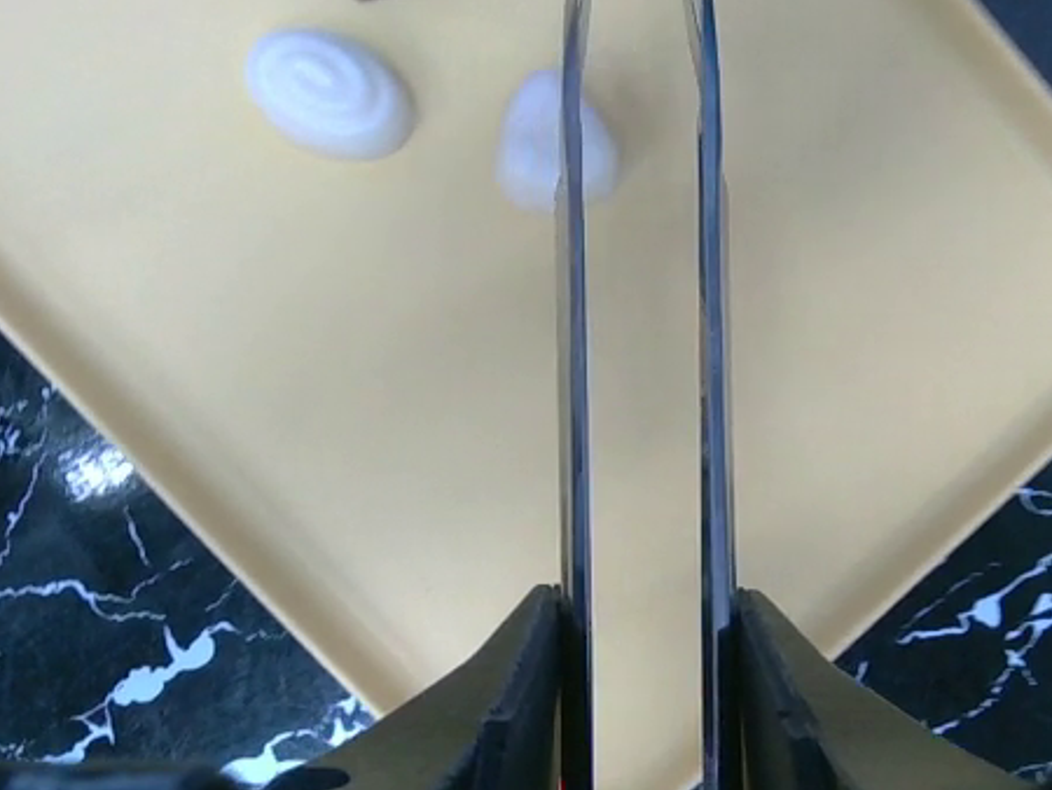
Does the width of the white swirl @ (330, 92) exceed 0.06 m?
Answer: No
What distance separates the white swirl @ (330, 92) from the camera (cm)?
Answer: The depth is 21 cm.
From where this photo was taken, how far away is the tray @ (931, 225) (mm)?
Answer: 230 mm, roughly.
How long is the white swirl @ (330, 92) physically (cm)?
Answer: Around 4 cm long.
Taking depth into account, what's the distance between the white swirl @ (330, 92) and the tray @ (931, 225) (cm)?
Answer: That's roughly 15 cm.
